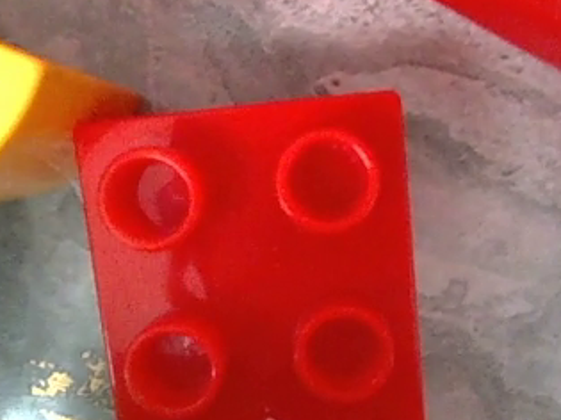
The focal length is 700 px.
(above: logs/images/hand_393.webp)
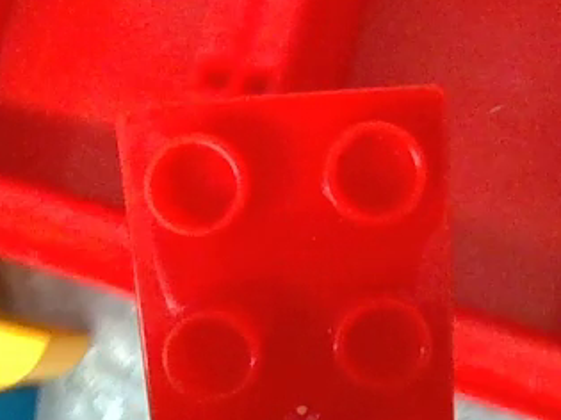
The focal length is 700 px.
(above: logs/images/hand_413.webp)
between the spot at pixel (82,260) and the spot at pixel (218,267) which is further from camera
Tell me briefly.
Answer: The more distant is the spot at pixel (82,260).
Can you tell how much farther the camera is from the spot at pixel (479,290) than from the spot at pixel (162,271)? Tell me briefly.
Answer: Around 14.5 cm deeper.
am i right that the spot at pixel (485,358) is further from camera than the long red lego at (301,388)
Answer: yes
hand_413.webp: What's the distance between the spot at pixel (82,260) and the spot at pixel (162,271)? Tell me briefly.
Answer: About 13.9 cm.
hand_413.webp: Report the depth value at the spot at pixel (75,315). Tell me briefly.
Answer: Around 23.8 cm.
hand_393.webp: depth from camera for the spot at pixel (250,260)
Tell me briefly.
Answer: 6.7 cm from the camera.
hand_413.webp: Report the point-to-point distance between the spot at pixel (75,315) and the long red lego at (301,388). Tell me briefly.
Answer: My estimate is 18.4 cm.
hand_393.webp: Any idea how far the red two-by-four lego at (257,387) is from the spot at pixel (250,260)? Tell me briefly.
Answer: I'd say 1.3 cm.
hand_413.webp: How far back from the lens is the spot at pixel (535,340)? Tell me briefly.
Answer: The spot at pixel (535,340) sits about 16.7 cm away.
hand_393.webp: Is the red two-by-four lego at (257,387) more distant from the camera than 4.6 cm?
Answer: yes
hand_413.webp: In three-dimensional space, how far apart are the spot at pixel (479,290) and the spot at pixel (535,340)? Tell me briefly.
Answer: I get 4.6 cm.
